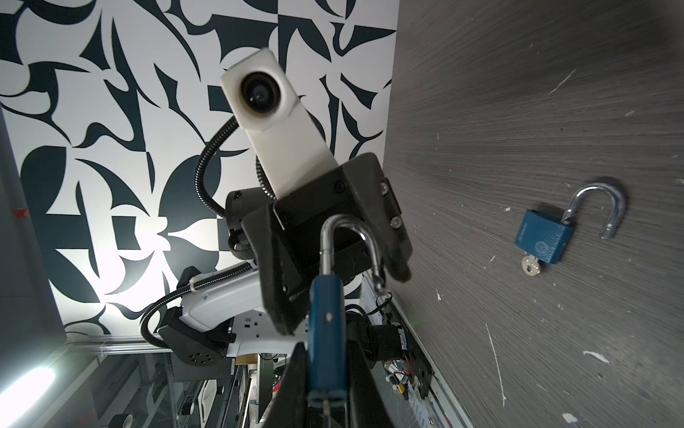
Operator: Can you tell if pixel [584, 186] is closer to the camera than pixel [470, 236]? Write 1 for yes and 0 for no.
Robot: 1
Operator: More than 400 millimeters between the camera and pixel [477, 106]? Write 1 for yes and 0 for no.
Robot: 0
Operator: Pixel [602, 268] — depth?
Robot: Approximately 183 millimeters.
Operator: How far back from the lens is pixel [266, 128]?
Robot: Approximately 144 millimeters.
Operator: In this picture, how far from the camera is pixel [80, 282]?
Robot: Approximately 697 millimeters.
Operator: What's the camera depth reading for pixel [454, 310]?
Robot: Approximately 349 millimeters.
